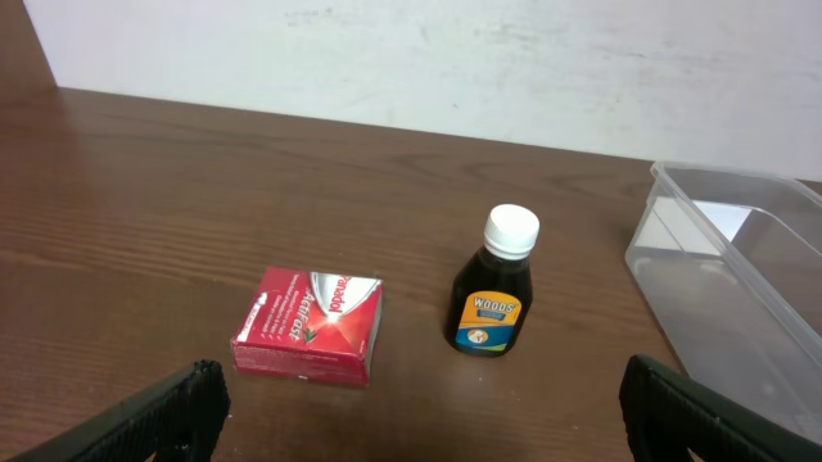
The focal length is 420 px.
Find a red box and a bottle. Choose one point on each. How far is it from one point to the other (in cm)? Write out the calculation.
Red box: pixel (306, 334), depth ≈ 26.1 cm
Bottle: pixel (492, 295), depth ≈ 26.2 cm
Offset in the image plane ≈ 11.9 cm
Depth offset = 26.2 − 26.1 = 0.1 cm
Total distance = √(offset in the image plane² + depth offset²) = √(11.9² + 0.1²) = 11.9 cm
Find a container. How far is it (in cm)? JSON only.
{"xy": [723, 257], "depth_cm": 27.5}
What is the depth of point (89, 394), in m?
0.249
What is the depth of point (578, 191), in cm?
51.2
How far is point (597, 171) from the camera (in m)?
0.564
